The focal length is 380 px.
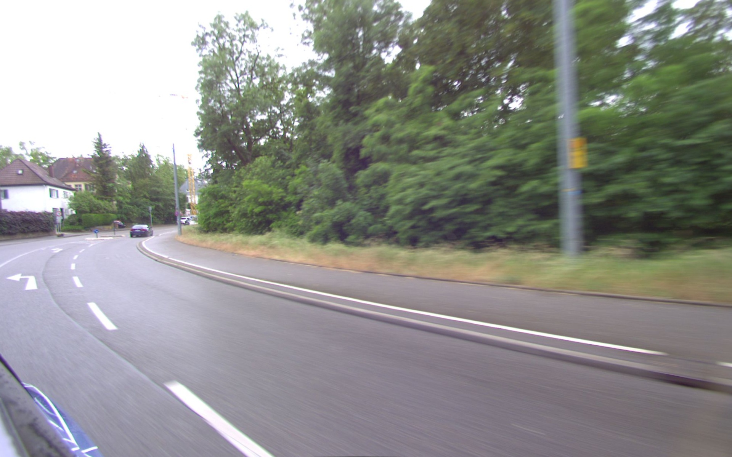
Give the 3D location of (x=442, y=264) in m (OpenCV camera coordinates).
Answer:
(2.00, 0.87, 9.30)

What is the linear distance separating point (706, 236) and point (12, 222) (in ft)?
174

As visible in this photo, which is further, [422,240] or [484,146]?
[422,240]

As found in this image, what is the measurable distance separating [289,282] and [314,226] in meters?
10.4

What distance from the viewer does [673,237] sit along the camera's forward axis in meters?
8.46

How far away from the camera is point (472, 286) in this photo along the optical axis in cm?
808

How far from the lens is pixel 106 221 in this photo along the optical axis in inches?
2451

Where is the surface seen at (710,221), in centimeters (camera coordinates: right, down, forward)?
(733, -12, 796)

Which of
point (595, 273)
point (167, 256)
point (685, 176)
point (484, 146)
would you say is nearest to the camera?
point (595, 273)

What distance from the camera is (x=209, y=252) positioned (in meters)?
20.6

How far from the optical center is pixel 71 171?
74.8 metres

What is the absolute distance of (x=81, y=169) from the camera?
7519 cm

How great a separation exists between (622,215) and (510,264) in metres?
3.91

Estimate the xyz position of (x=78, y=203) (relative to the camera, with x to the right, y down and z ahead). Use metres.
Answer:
(-43.79, -3.59, 59.12)

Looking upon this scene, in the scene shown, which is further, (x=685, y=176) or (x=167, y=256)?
(x=167, y=256)

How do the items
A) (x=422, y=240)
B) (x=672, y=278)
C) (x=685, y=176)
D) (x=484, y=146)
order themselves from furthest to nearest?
1. (x=422, y=240)
2. (x=484, y=146)
3. (x=685, y=176)
4. (x=672, y=278)

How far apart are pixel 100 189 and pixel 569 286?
81.0 metres

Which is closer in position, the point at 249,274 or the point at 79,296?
the point at 79,296

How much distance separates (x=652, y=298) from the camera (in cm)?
606

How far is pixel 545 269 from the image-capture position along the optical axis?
8.02m

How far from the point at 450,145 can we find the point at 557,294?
8.17 metres

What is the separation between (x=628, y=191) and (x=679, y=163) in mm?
1080

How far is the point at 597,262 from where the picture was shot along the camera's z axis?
282 inches
